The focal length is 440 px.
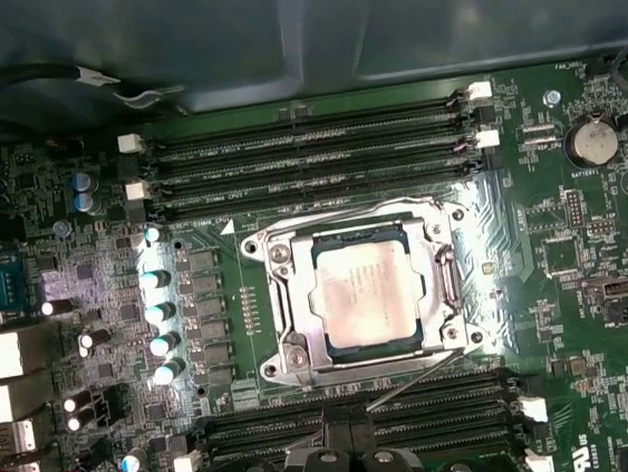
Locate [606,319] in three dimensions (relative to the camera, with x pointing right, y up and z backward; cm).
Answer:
(13.5, -3.9, -20.0)

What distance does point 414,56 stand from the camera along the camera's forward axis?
182 mm

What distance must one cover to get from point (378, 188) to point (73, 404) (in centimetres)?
16.0

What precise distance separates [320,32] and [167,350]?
140 mm

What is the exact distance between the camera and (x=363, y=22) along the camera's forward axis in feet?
0.488

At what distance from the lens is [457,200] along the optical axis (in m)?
0.200

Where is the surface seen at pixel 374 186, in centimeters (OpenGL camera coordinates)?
(2.7, 2.2, -19.8)

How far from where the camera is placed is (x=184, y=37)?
0.143 meters

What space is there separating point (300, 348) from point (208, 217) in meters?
0.071

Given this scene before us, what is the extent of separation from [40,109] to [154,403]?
0.422 ft

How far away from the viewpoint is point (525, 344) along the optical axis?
0.199 meters

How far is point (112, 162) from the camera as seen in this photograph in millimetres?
200

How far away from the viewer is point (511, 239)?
200 mm

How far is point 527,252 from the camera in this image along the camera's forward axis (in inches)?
7.89

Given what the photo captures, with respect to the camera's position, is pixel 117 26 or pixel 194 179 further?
pixel 194 179

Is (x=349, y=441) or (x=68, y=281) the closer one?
(x=349, y=441)

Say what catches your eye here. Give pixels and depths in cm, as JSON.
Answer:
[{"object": "cpu cover", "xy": [286, 315], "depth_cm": 19.4}]
